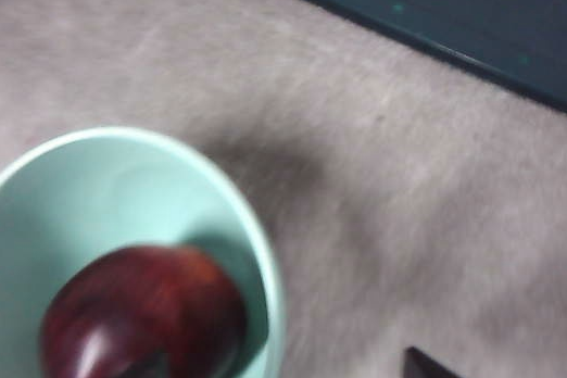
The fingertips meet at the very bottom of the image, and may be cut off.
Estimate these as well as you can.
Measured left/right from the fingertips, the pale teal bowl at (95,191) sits 7 centimetres left.
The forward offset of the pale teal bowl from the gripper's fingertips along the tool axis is 8 centimetres.
